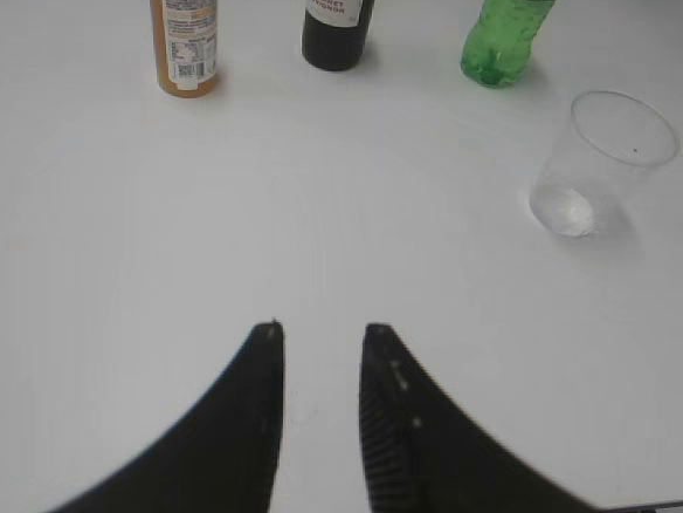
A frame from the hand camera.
How far ahead along the tool axis is the cup from the TCP? Report lengths in centimetres. A rough figure will do. Number only.

31

Is the cup further left than the gripper is? Yes or no?

no

